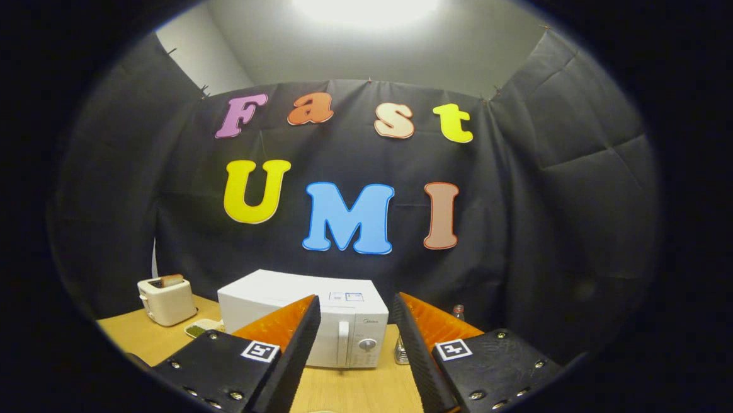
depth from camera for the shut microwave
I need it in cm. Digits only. 37.2
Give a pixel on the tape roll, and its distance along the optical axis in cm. Not in this picture
